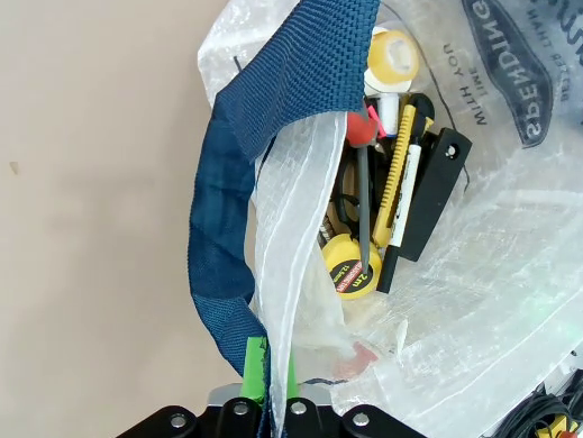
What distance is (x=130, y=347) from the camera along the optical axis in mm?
364

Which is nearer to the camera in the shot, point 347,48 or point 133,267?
point 347,48

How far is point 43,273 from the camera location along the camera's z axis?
336mm

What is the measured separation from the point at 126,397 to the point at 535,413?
2.245 feet

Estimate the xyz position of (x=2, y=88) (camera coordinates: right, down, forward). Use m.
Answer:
(-0.277, -0.133, 0.310)

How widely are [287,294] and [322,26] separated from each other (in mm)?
71

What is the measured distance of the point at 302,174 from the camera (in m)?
0.110

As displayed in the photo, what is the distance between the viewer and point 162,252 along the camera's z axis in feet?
1.206

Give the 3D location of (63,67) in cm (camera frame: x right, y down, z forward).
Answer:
(-21.4, -14.8, 32.6)

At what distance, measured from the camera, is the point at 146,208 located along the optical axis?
1.182ft

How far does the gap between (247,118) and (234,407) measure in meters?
0.088

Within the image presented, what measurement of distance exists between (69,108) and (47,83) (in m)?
0.035

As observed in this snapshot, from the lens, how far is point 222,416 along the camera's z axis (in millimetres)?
89

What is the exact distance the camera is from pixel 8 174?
1.048 ft

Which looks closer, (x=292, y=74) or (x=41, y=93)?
(x=292, y=74)

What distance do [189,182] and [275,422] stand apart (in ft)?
0.998

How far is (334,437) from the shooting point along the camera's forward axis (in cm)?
9.0

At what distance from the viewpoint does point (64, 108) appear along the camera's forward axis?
0.331 m

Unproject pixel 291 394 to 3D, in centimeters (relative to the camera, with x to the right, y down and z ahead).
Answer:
(0.0, 4.8, 10.4)

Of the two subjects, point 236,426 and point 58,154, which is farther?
point 58,154
